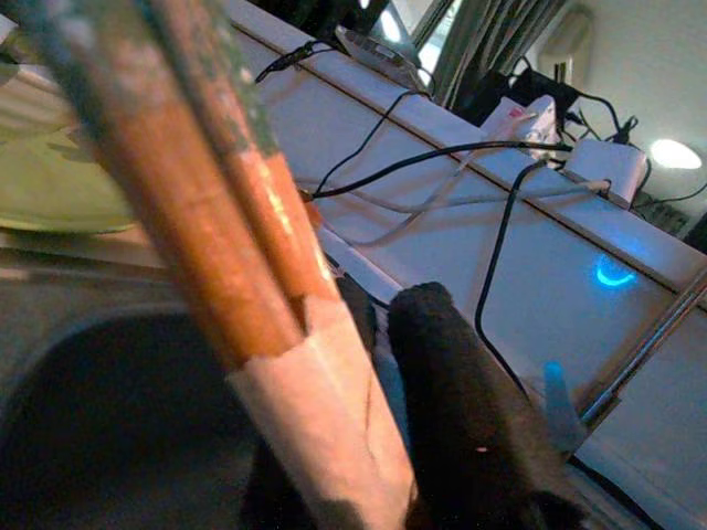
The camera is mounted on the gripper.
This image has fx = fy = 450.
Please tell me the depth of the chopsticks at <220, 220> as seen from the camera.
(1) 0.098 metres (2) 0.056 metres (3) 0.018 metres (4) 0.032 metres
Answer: (2) 0.056 metres
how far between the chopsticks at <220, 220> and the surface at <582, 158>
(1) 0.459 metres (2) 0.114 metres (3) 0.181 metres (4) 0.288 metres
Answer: (1) 0.459 metres
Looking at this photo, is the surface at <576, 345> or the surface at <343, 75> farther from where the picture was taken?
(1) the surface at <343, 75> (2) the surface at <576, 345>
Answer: (1) the surface at <343, 75>
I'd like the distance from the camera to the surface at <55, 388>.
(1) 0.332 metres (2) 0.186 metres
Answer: (2) 0.186 metres
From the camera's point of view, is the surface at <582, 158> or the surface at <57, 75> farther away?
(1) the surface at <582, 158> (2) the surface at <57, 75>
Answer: (1) the surface at <582, 158>
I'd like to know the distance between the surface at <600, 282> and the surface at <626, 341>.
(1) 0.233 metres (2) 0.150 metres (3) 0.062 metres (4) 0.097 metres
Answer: (3) 0.062 metres
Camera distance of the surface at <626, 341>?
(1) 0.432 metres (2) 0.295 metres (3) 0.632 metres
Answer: (1) 0.432 metres
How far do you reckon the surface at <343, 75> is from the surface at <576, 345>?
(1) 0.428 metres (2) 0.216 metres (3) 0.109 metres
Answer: (1) 0.428 metres
